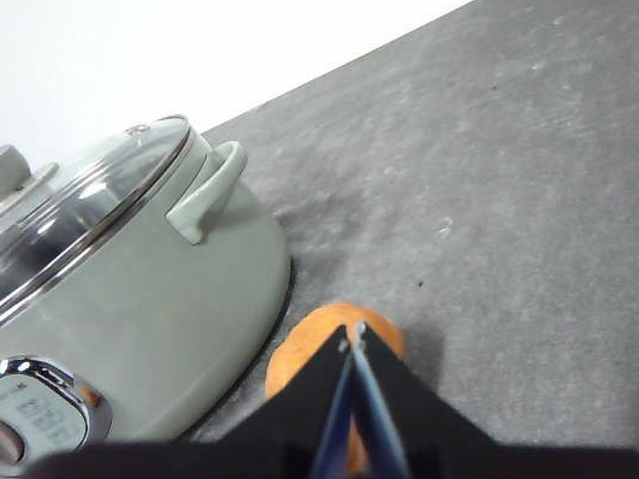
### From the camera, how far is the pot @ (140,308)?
30.4 cm

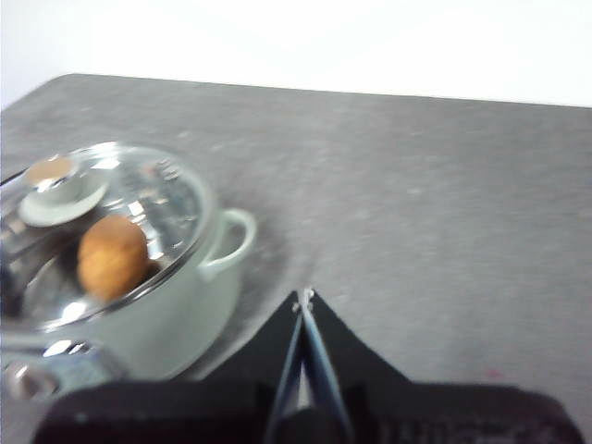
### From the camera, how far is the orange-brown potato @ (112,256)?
38.6 cm

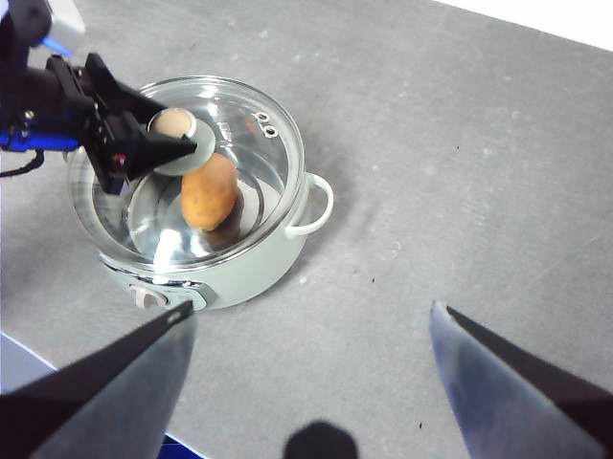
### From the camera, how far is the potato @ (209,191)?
46.5 cm

